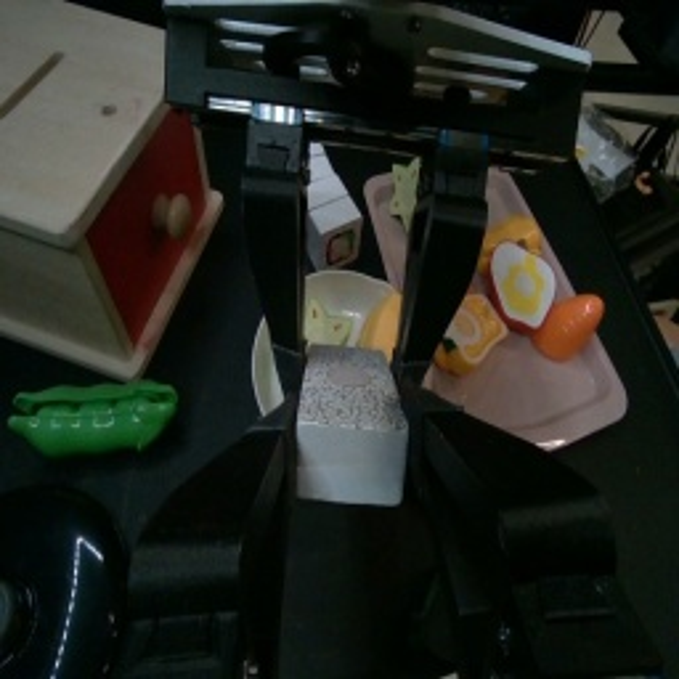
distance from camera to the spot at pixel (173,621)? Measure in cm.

Approximately 6.9 centimeters.

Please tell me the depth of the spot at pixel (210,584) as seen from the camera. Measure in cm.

Approximately 6.9 centimeters.

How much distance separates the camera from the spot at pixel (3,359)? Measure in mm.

Approximately 308 millimeters.

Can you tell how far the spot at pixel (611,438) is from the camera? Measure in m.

Approximately 0.325 meters.

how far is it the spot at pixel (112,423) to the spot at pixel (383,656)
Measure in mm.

Approximately 202 millimeters.

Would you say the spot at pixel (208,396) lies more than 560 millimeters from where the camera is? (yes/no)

No.

